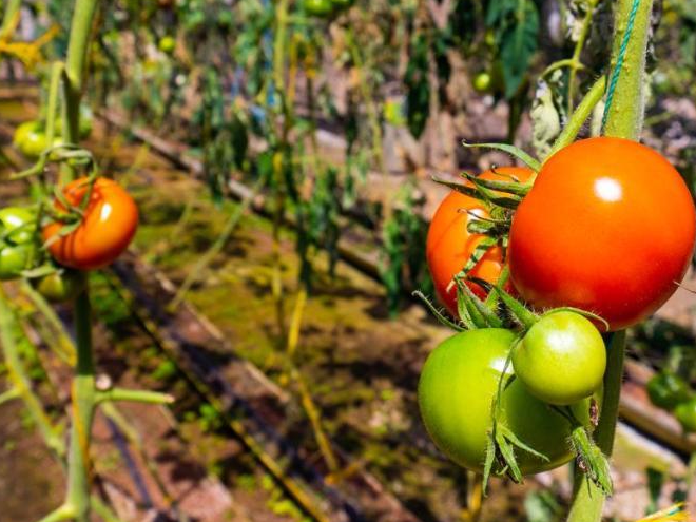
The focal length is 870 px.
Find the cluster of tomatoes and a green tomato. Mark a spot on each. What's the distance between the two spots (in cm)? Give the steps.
Cluster of tomatoes: at (562, 292), depth ≈ 34.1 cm
Green tomato: at (475, 398), depth ≈ 35.3 cm
Difference across the image ≈ 5.6 cm
Depth difference = 35.3 - 34.1 = 1.2 cm
Distance = sqrt(difference across the image^2 + depth difference^2) = sqrt(5.6^2 + 1.2^2) = 5.7 cm
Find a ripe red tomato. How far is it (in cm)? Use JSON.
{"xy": [603, 231], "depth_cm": 32.8}
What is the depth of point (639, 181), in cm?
33.6
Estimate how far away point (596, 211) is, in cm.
32.6
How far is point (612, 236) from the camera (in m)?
0.333
